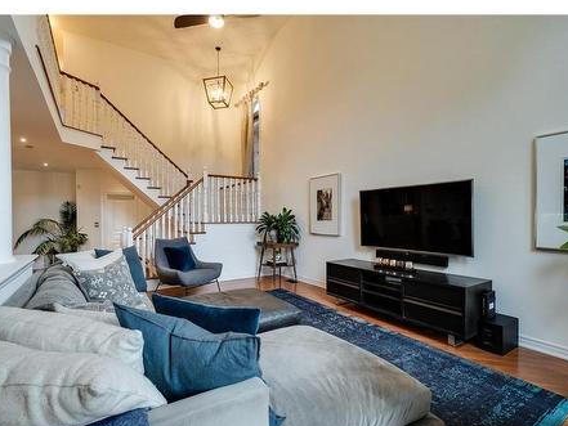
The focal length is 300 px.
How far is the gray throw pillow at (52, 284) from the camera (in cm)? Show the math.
Opposite edges: (26, 303), (87, 303)
Real size: about 34.1 cm
Apparent size = 87 - 26 = 61 px
Depth = focal length * real size / apparent size = 300 * 34.1 / 61 = 167.7 cm
